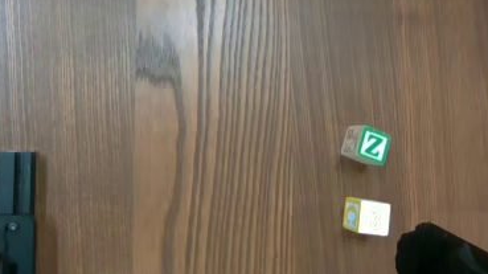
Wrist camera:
1. To be placed on the green-faced cube at (366, 142), does the pale whitish block at (366, 219) have to go down or up in the frame?
Up
2. Is the width of the pale whitish block at (366, 219) shorter than 2 cm?
No
3. Without touching the camera, which way should the pale whitish block at (366, 219) be moved sideways so that it's centred horizontally in the frame?
Left
4. answer left or right: which way must the green-faced cube at (366, 142) move to be horizontally centred in the image?
Left
